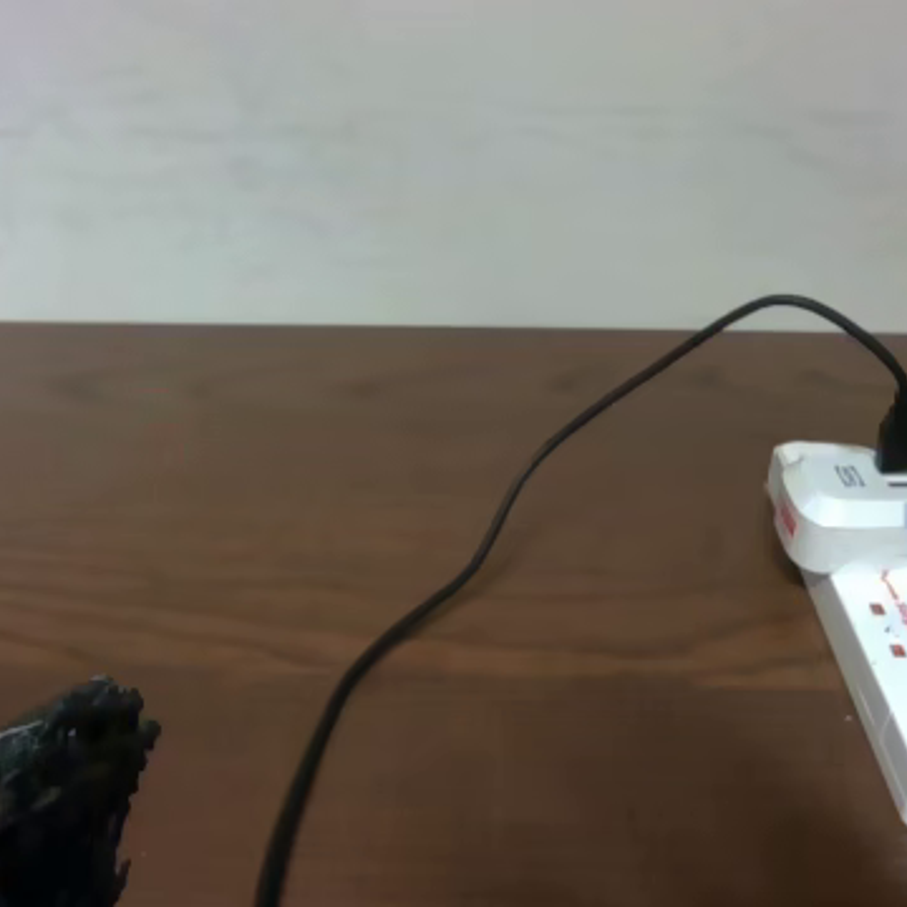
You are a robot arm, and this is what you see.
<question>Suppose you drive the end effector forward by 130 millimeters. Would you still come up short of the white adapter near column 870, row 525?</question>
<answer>Yes.</answer>
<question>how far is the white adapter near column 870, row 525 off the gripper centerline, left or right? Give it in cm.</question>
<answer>Right 13.8 centimeters.</answer>
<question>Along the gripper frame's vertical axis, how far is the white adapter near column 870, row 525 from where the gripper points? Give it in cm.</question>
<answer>Down 9.3 centimeters.</answer>
